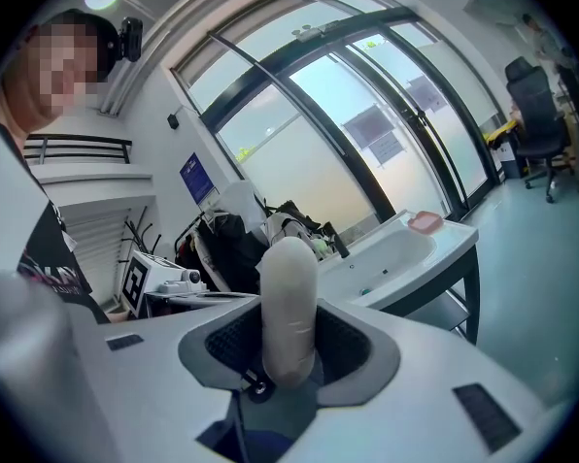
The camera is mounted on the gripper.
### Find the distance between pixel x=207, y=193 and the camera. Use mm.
1286 millimeters

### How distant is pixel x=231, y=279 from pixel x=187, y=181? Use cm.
112.1 centimeters

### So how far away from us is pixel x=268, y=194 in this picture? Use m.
1.516 meters

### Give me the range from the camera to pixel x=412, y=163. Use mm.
1105 millimeters

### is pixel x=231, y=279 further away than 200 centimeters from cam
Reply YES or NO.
NO

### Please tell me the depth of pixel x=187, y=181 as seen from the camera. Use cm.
131.4 centimeters

